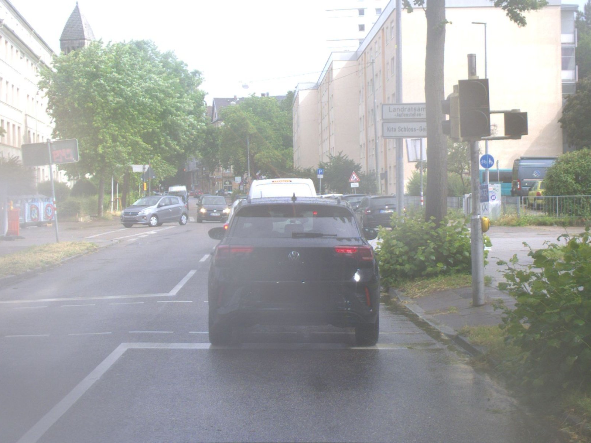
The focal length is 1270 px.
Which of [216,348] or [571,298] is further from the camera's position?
[216,348]

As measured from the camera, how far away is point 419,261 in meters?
20.3

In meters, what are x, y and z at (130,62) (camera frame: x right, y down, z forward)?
(-10.09, -9.67, 77.17)

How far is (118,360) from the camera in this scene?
39.3 ft

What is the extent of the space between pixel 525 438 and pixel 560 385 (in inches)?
21.8

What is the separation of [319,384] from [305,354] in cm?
187

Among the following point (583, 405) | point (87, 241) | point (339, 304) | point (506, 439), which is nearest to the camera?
point (506, 439)

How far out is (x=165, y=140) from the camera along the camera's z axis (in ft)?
252

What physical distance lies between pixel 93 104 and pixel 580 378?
225 feet

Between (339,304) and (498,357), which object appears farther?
(339,304)

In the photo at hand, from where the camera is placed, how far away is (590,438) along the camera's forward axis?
26.2 ft

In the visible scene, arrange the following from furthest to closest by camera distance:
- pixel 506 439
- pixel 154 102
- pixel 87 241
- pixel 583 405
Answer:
pixel 154 102 > pixel 87 241 > pixel 583 405 > pixel 506 439

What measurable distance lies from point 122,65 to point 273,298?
6785 cm

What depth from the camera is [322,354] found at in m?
12.5

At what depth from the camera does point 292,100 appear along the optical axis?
26649 millimetres

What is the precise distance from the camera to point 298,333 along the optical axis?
40.5ft

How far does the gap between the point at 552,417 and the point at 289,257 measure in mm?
4064

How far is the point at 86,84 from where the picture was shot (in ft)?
244

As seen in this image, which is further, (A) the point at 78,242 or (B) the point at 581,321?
(A) the point at 78,242

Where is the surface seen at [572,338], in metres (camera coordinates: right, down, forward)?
(1.95, 0.82, 8.95)

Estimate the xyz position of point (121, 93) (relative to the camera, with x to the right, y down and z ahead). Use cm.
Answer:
(-1031, -752, 7490)

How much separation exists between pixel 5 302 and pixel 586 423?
13396 millimetres

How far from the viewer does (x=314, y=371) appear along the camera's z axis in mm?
12041
